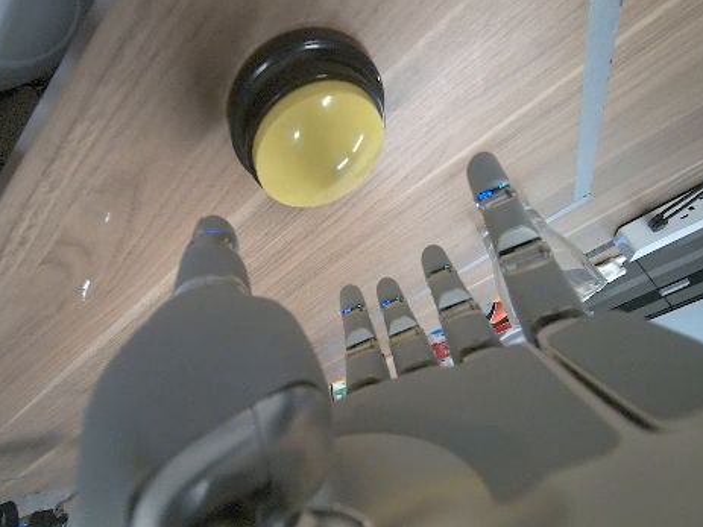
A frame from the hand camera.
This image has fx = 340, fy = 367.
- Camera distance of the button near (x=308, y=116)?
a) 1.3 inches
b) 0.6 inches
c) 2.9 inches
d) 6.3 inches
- d)
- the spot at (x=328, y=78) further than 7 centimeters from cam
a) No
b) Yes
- b)
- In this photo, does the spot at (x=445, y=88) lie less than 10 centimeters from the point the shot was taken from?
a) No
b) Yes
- a)
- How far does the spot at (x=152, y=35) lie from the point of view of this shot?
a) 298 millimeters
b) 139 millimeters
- b)
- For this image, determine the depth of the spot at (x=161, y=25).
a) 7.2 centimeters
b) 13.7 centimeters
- b)
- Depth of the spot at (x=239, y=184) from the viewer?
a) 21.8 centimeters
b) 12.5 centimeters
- a)
